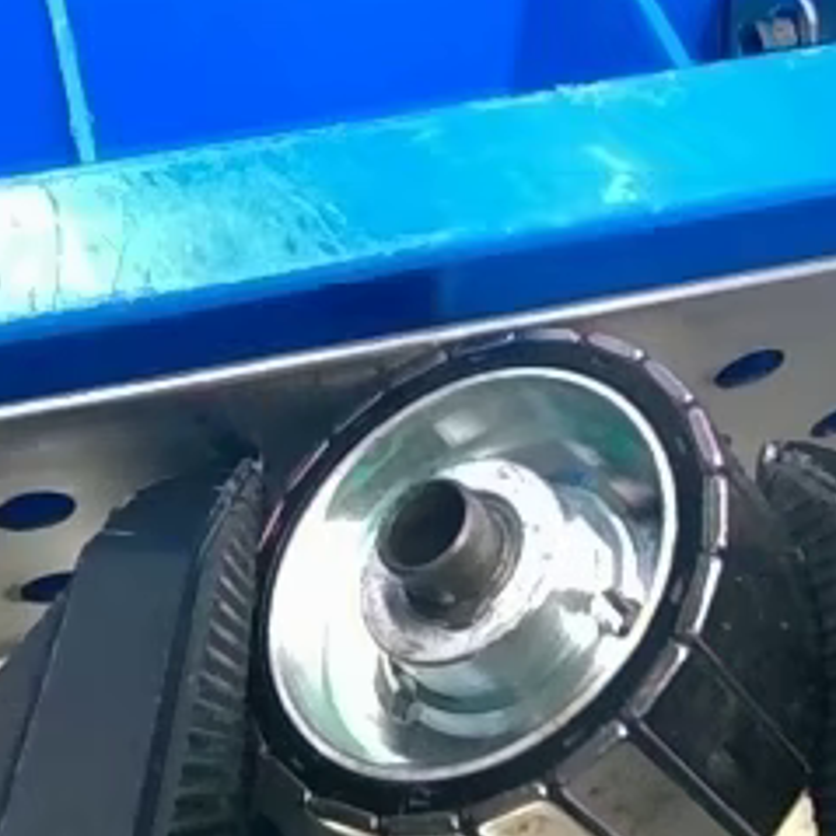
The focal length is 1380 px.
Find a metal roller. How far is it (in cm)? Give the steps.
Location: (540, 634)
Endpoints: (298, 799), (762, 506)
Apparent span = sqrt((762 - 298)^2 + (799 - 506)^2) = 549 px
Real span ≈ 3.4 cm
Depth = focal length * real span / apparent span = 1380 * 3.4 / 549 = 8.5 cm
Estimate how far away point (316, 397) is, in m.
0.105
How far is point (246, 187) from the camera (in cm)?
9.8
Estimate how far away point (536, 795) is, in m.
0.077
